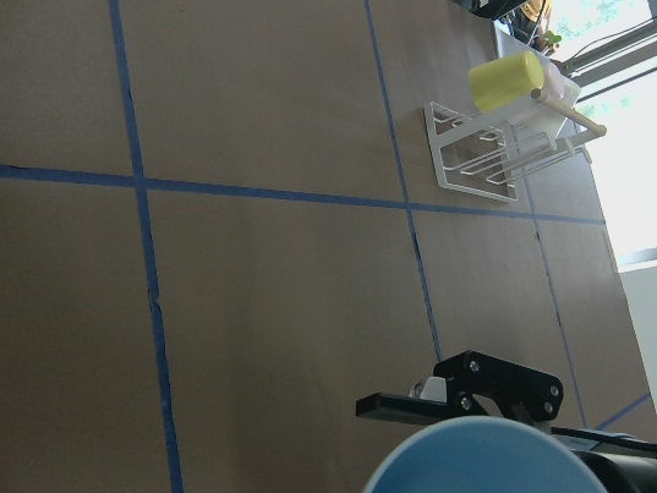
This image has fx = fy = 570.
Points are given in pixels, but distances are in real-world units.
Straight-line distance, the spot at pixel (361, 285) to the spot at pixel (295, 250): 10.5 centimeters.
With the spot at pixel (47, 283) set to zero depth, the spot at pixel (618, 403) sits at 73.3 centimeters.
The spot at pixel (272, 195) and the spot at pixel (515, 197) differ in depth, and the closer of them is the spot at pixel (272, 195).
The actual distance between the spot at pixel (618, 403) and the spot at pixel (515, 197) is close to 48.0 centimeters.
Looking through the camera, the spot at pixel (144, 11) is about 53.0 centimeters away.
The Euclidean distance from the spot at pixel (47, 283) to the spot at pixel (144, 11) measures 27.8 centimeters.
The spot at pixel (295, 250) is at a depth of 59.6 centimeters.
